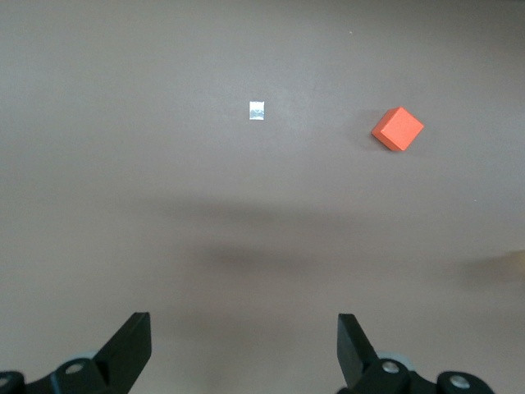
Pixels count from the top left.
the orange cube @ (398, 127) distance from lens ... 48.8 cm
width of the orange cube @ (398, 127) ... 5.8 cm
